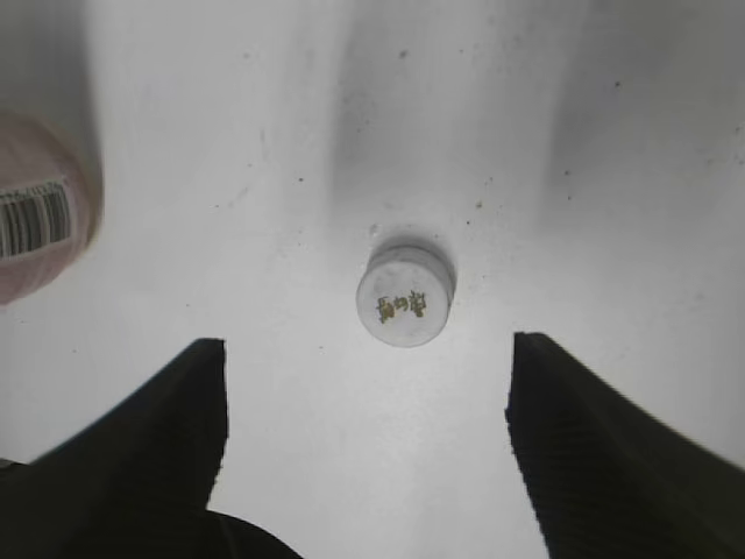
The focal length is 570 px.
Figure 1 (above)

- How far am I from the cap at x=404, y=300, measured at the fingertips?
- The gap between the jaw tips and the cap at x=404, y=300 is about 0.054 m.
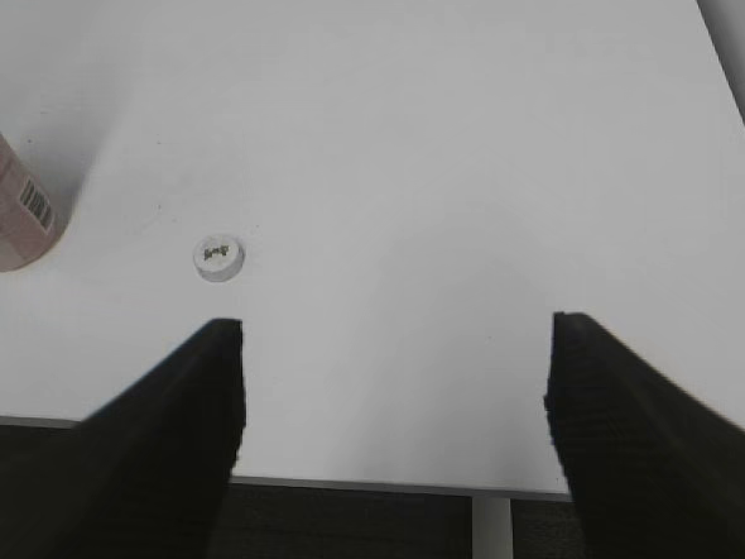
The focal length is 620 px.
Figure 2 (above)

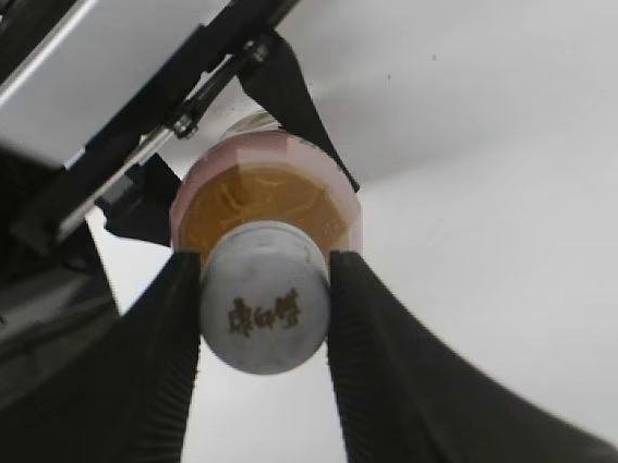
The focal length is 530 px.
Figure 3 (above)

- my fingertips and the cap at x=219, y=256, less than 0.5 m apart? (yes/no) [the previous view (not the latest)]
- Yes.
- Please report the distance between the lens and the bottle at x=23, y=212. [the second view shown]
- The scene depth at the bottle at x=23, y=212 is 0.374 m.
